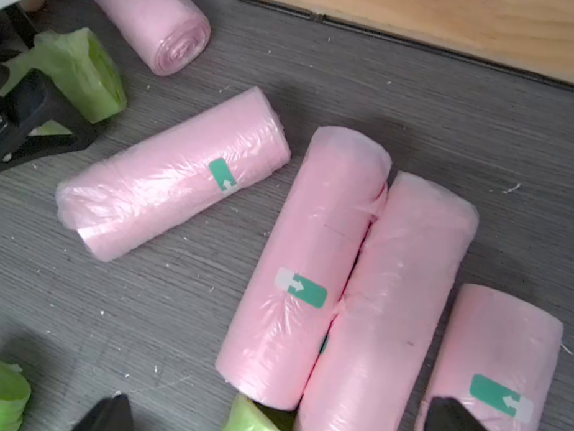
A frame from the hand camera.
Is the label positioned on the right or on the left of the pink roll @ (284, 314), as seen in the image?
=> right
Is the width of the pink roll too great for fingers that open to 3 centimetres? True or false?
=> true
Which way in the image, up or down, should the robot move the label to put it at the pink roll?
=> up
